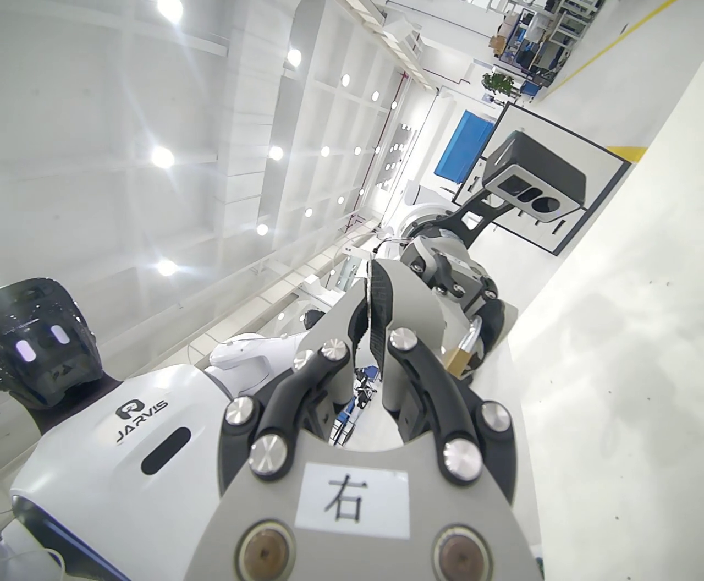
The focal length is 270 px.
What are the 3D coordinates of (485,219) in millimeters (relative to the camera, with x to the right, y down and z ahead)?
(120, -55, 249)

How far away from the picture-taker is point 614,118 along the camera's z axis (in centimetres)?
192.5

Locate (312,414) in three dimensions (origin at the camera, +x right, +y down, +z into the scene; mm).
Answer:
(-13, 39, 74)

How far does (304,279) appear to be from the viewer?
6.143 meters

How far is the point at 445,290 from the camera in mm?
179

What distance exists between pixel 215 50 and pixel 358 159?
380.8 centimetres

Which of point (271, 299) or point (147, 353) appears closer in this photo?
point (147, 353)

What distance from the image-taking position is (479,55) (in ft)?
14.313

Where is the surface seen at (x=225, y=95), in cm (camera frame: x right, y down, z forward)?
(-168.1, -227.2, 312.6)

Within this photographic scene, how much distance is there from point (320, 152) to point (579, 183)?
5405mm

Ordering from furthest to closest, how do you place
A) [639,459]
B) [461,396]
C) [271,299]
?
[271,299] → [639,459] → [461,396]

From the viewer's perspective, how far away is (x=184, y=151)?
10.133ft

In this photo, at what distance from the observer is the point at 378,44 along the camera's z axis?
4.761m

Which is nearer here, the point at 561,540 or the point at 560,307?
the point at 561,540

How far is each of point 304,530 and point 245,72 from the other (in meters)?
4.220

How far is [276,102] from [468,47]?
3481 millimetres

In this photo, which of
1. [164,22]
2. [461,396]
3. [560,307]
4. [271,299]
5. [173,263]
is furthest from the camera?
[271,299]

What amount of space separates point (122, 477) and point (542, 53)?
638.8 cm

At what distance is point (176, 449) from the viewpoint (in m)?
0.332

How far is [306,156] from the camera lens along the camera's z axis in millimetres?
4723

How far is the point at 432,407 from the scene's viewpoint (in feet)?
0.222

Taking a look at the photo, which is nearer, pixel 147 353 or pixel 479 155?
pixel 479 155

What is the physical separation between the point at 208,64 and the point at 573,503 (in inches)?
164.19
